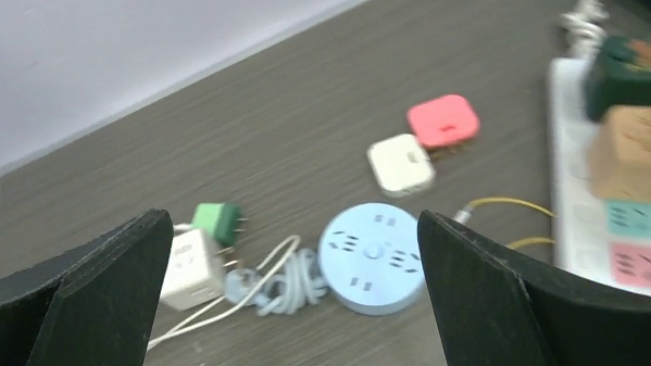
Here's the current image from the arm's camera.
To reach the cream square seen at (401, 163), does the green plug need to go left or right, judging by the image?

right

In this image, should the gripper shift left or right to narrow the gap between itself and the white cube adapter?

left

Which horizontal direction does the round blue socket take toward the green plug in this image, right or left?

left

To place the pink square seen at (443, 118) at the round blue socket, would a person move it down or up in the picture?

down

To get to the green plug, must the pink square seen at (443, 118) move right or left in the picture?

left

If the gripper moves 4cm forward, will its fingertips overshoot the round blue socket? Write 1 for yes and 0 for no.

0

